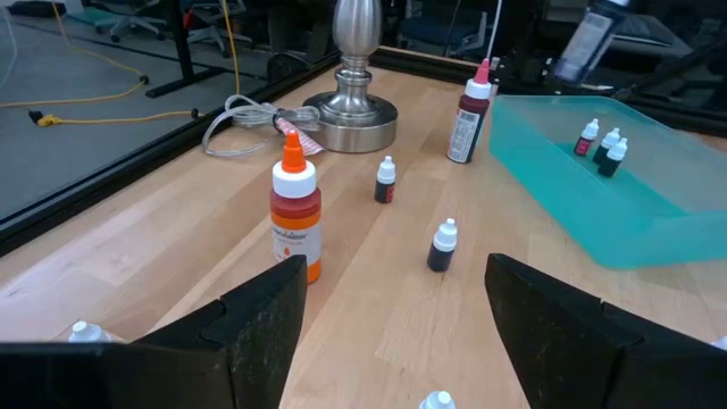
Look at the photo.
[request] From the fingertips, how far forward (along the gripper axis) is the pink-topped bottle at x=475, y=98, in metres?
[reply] approx. 0.327 m
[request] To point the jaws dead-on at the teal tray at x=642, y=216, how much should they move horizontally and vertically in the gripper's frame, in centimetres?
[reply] right: 20.9 cm, down: 4.9 cm
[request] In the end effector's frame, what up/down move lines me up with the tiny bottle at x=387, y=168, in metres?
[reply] down: 0.030 m
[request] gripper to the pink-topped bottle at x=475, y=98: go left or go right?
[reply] right
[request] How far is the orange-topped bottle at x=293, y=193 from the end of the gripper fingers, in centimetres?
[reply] approx. 13.9 cm
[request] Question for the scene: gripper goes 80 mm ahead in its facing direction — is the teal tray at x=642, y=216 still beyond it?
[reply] yes
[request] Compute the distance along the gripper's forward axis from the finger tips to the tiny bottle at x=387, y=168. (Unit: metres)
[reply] approx. 0.254 m
